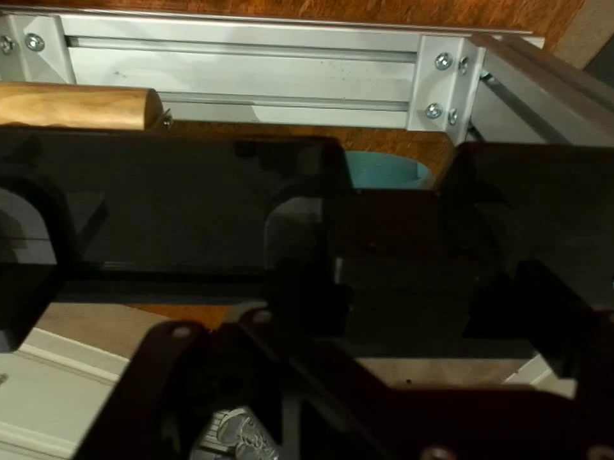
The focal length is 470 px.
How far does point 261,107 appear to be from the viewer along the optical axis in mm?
393

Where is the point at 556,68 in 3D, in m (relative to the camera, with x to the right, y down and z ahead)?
(0.152, -0.098, 0.282)

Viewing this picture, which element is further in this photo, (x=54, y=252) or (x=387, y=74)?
(x=387, y=74)

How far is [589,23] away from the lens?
1.131m

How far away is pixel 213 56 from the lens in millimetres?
369

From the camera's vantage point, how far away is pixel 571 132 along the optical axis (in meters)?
0.221

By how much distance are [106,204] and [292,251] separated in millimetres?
73

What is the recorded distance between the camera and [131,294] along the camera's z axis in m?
0.197

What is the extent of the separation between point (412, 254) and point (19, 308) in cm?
13.3

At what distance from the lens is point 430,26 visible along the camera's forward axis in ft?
1.254

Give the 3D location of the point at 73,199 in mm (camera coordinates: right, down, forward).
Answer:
(-87, -11, 178)

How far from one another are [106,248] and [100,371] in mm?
1659

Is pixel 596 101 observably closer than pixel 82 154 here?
No

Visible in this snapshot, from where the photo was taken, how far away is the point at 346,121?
40.0cm

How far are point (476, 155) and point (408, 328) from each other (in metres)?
0.068

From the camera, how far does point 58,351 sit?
1.597 m

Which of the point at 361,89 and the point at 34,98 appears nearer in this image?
the point at 34,98

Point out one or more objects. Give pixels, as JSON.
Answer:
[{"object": "blue scooper", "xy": [389, 169]}]
